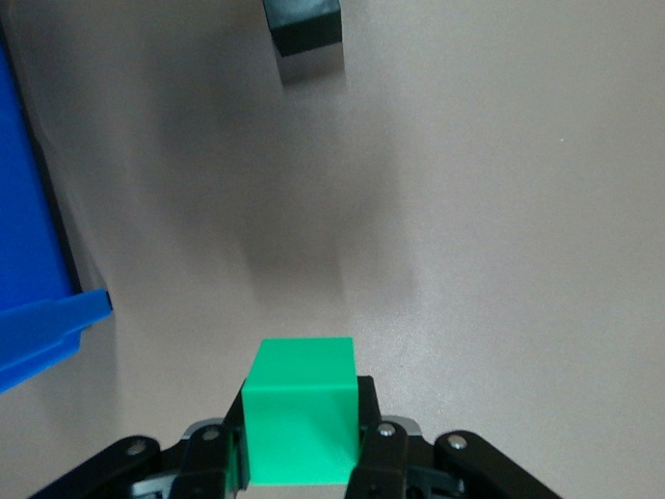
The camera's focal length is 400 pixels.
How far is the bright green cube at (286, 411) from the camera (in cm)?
11.9
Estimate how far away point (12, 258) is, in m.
0.195
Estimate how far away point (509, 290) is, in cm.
22.8
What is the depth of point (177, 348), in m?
0.240
